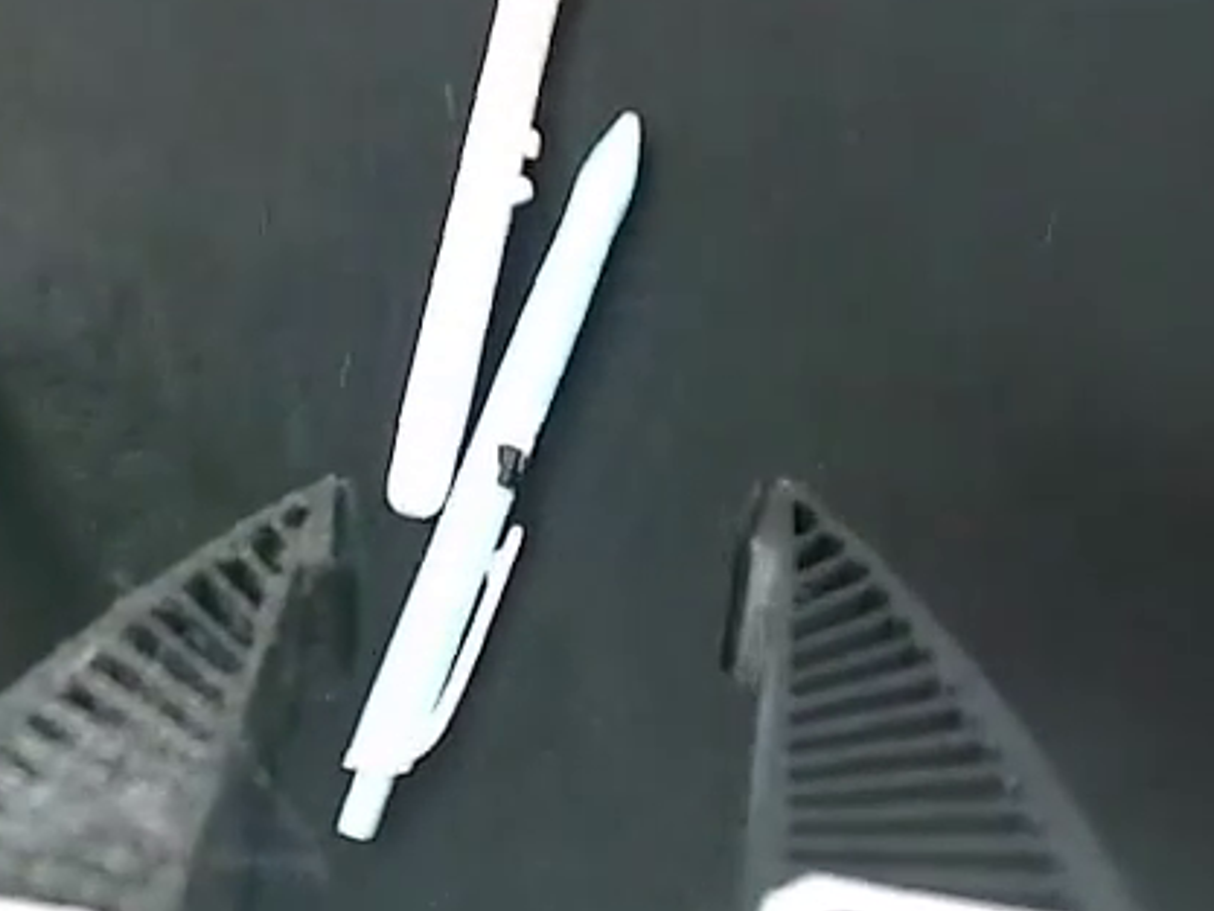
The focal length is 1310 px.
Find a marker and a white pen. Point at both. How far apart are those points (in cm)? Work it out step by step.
Marker: at (499, 146), depth ≈ 26.4 cm
White pen: at (446, 618), depth ≈ 22.9 cm
Offset across the image ≈ 8.8 cm
Depth offset = 26.4 - 22.9 = 3.5 cm
Distance = √(offset across the image² + depth offset²) = √(8.8² + 3.5²) = 9.5 cm
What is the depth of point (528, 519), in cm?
23.8
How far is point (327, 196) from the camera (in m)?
0.27
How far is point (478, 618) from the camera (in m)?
0.23
